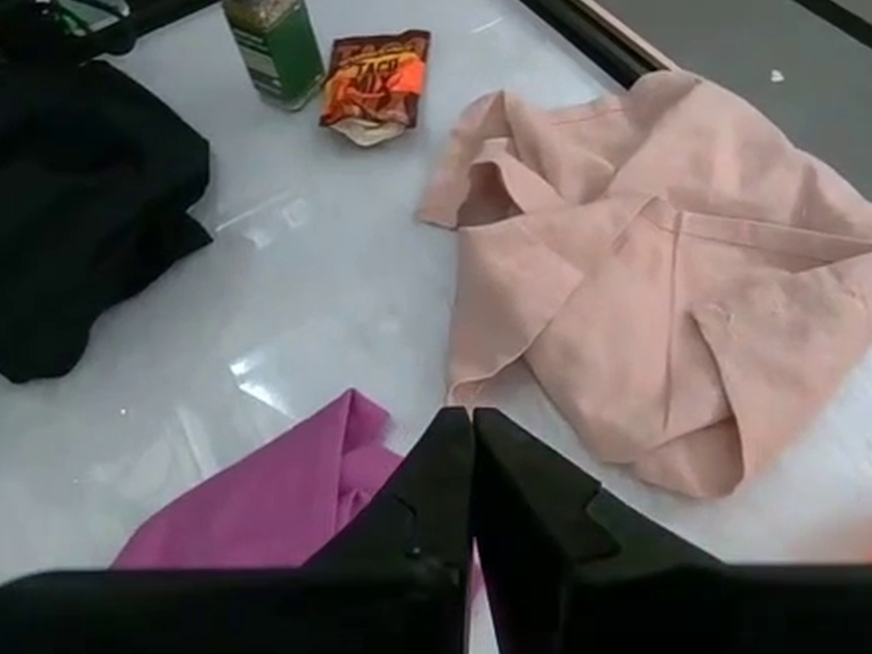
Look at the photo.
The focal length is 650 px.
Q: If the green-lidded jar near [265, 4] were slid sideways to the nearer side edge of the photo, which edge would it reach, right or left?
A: left
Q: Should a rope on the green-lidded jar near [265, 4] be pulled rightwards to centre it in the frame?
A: yes
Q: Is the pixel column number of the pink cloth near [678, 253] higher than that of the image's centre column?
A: yes
